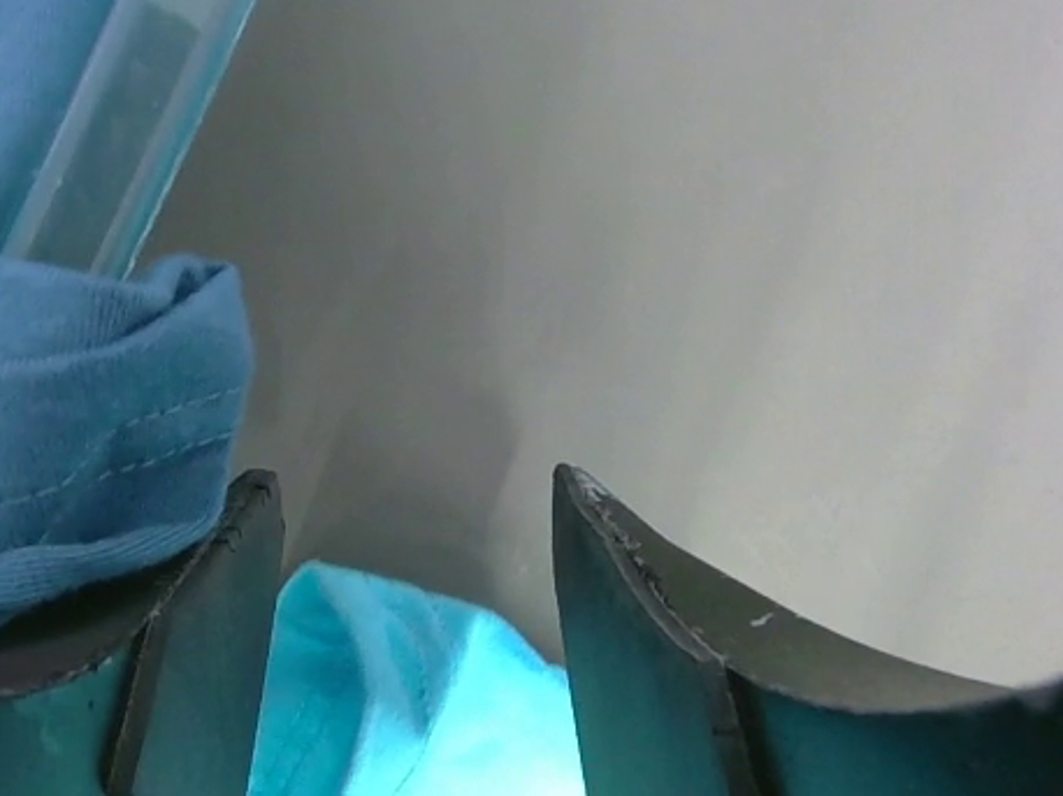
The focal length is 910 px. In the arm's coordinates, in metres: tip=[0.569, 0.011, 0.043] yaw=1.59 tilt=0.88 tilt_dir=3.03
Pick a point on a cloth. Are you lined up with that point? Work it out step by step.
Cloth: pixel (418, 792)
Where the gripper would land, going straight down: (399, 480)
Offset right in the image ≈ 0.001 m
Offset up in the image ≈ -0.050 m
Image right, in the arm's axes = (cos(yaw), sin(yaw)) = (cos(1.59), sin(1.59)) = (-0.019, 1.000)
Image up, in the arm's axes = (-sin(yaw), cos(yaw)) = (-1.000, -0.019)
Move = offset right × image right + offset up × image up = 0.001 × (-0.019, 1.000) + (-0.050) × (-1.000, -0.019) = (0.050, 0.002) m
Target = tip + move = (0.569, 0.011) + (0.050, 0.002) = (0.619, 0.013) m
Distance to move = √(0.050² + 0.002²) = 0.050 m
Lined up (within 0.02 m)? 0.050 ≥ 0.02, so no
